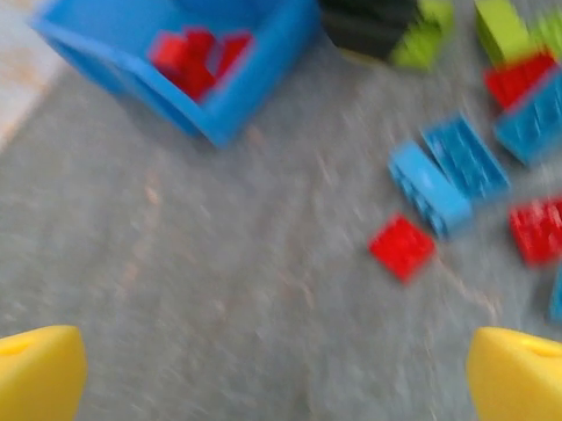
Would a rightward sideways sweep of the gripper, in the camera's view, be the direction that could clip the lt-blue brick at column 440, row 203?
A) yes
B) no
A)

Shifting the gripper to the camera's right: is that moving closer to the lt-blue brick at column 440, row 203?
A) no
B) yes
B)

